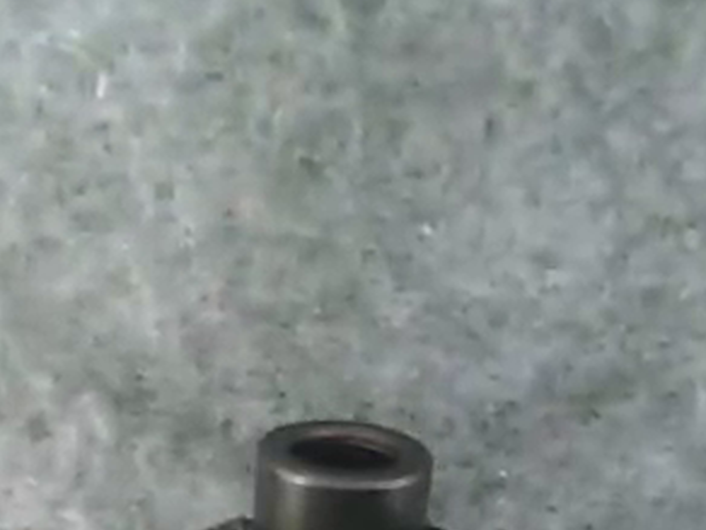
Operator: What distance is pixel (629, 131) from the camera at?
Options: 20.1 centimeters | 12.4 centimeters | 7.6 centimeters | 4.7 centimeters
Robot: 12.4 centimeters
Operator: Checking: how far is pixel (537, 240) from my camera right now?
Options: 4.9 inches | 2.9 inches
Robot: 4.9 inches
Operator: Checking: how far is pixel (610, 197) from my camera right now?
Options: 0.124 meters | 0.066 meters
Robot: 0.124 meters
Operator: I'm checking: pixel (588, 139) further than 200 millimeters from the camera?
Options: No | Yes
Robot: No
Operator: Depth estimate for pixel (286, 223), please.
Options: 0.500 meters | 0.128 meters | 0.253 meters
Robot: 0.128 meters
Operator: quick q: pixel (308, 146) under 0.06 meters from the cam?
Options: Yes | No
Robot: No
